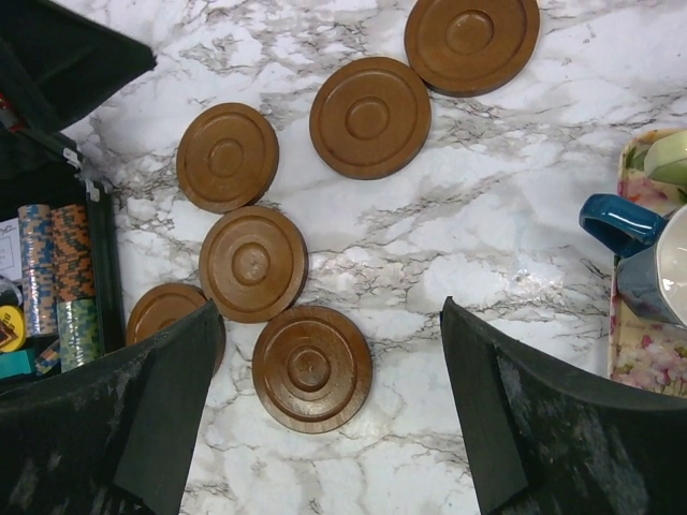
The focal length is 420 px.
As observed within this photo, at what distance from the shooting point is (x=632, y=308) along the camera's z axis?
0.936ft

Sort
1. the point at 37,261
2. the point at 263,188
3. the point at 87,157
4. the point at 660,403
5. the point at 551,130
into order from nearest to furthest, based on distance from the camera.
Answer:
the point at 660,403
the point at 551,130
the point at 263,188
the point at 37,261
the point at 87,157

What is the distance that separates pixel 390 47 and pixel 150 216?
29.3cm

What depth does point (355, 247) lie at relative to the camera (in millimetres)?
374

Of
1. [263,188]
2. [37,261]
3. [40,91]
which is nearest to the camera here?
[40,91]

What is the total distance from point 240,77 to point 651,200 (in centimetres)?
37.9

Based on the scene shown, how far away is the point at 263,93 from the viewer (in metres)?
0.416

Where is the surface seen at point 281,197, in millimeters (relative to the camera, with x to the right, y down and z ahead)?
(-61, -58, 399)

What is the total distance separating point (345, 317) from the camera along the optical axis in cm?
36.2

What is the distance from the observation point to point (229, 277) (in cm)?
39.6

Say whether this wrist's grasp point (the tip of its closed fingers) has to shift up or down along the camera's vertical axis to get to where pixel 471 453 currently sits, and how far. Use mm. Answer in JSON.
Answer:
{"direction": "down", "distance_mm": 35}

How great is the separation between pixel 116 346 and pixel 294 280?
0.200 meters

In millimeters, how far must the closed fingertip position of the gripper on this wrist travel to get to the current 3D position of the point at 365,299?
220

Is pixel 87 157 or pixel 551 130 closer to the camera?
pixel 551 130

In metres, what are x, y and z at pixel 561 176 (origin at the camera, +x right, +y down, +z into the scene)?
(0.170, -0.066, 0.331)

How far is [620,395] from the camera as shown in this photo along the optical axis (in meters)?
0.071

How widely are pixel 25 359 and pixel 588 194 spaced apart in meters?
0.555

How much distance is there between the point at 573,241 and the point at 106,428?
0.333m

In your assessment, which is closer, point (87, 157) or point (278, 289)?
point (278, 289)

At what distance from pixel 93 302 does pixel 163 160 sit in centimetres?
16.0

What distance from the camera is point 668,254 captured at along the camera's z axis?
207 mm

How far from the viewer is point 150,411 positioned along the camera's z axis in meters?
0.099

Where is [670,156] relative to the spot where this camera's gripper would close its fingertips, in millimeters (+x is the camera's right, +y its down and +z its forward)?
(181, -76, 76)

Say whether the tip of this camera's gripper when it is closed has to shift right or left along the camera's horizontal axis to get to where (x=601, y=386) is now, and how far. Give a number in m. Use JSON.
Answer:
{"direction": "right", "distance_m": 0.053}

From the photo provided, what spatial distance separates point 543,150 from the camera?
33.6 cm

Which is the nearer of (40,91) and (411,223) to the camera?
(40,91)

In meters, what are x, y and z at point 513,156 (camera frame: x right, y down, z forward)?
(0.137, -0.085, 0.343)
